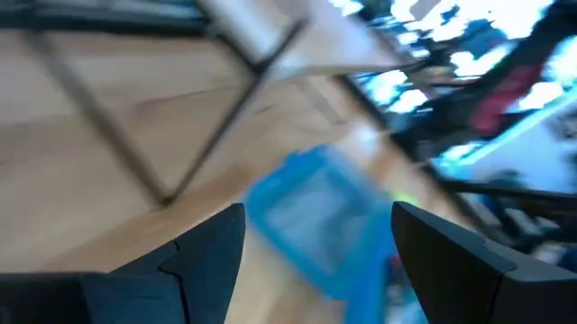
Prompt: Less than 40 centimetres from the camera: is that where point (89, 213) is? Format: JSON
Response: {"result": true}

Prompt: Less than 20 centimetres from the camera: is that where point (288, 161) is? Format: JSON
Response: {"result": false}

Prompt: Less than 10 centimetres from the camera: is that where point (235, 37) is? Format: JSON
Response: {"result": false}

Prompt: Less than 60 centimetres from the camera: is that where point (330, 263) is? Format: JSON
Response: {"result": true}

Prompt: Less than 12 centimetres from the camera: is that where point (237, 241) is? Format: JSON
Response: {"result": true}

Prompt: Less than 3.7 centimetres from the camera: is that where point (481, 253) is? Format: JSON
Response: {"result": false}

